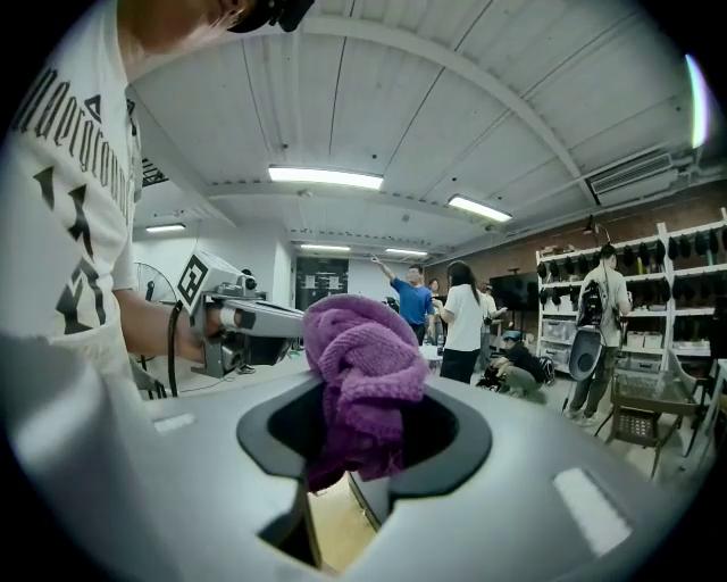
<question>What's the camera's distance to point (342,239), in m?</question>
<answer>4.735 meters</answer>
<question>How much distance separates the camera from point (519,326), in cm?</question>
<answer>293.3 centimeters</answer>
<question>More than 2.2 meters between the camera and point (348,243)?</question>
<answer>yes</answer>
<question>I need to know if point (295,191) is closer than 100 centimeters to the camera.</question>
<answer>no</answer>
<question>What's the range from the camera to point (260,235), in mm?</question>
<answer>3490 millimeters</answer>
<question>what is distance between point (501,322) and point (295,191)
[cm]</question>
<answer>508.9 centimeters</answer>
